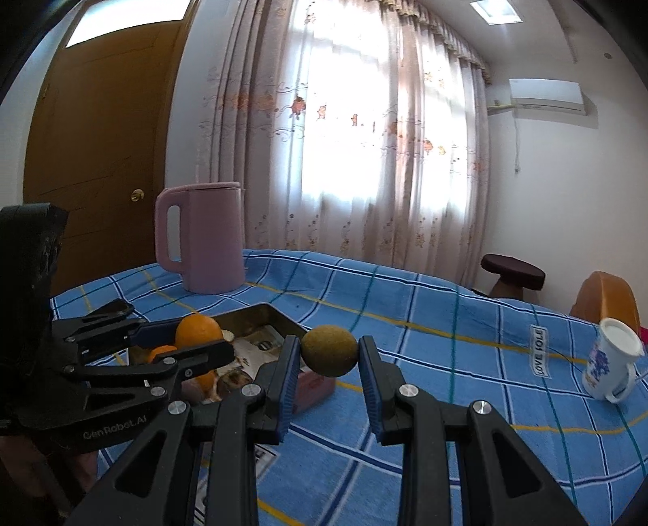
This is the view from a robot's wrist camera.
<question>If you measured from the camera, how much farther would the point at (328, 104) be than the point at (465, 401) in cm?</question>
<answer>around 81.7 cm</answer>
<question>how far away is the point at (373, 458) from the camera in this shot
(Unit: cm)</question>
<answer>around 16.5 cm</answer>
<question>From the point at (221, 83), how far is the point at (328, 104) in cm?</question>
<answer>around 54.5 cm</answer>
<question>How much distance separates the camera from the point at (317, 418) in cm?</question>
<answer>around 20.8 cm</answer>
